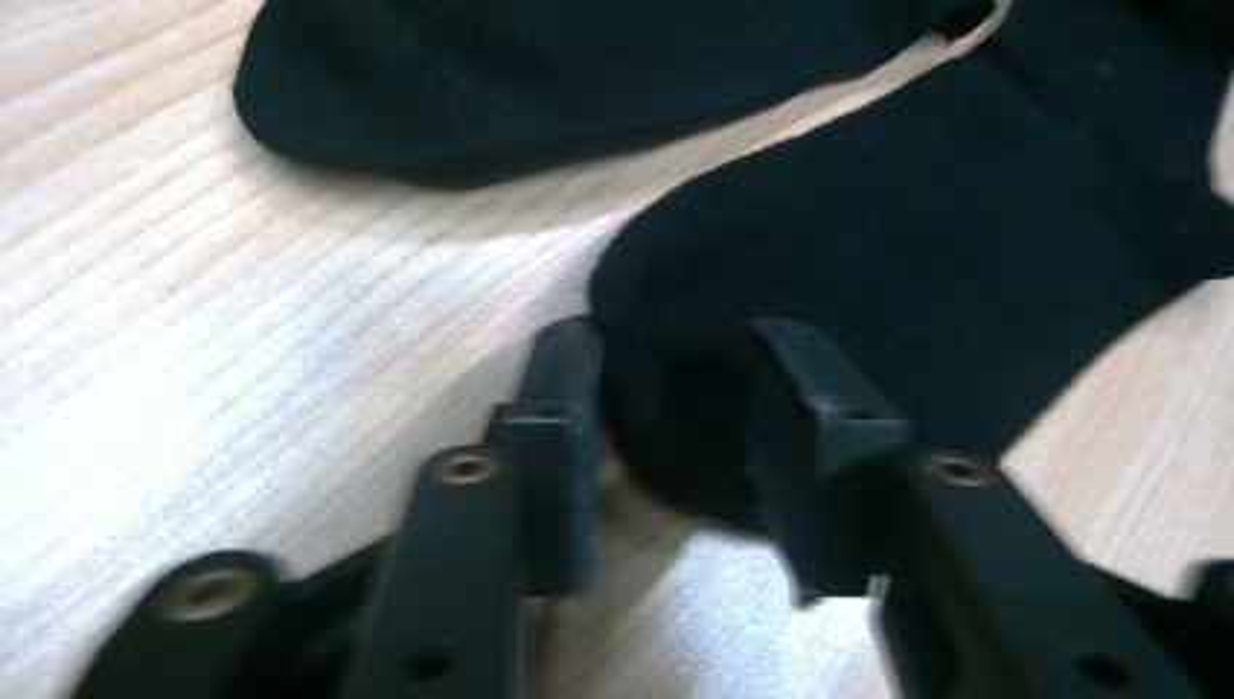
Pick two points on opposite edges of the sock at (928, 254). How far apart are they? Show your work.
Physical size ≈ 8.2 cm
Endpoints: (853, 117), (1024, 428)
Size in the image = √((1024 - 853)² + (428 - 117)²) = 355 px
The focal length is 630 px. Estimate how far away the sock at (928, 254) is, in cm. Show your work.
Distance from the camera = focal length × physical size / size in the image = 630 × 8.2 / 355 = 14.6 cm
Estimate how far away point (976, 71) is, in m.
0.17
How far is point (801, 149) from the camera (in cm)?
14.6
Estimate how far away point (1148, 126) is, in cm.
17.6
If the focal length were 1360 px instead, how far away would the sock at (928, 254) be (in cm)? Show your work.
Distance from the camera = focal length × physical size / size in the image = 1360 × 8.2 / 355 = 31.4 cm
